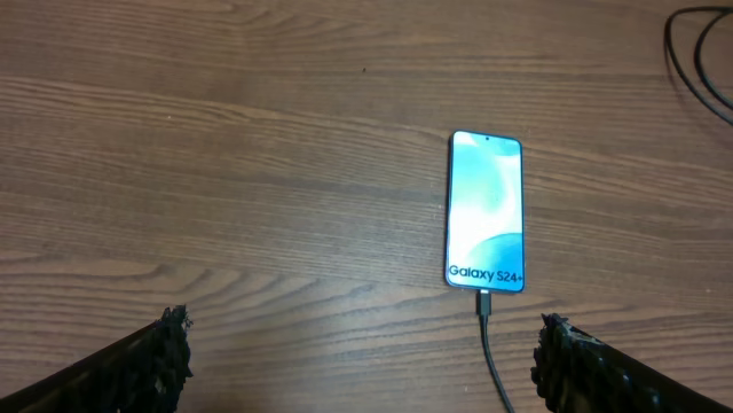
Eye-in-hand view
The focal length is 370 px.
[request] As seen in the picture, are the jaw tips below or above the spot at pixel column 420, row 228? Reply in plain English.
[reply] The jaw tips appear below the spot at pixel column 420, row 228 in the picture.
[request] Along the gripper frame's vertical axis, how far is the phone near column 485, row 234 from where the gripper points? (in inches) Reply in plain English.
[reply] Move 4.2 inches down.
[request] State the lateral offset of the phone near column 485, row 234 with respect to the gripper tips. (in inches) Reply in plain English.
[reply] Something like 4.4 inches to the right.
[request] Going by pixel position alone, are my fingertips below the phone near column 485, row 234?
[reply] Yes.
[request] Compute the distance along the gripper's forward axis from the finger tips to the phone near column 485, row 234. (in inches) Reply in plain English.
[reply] Something like 9.2 inches.
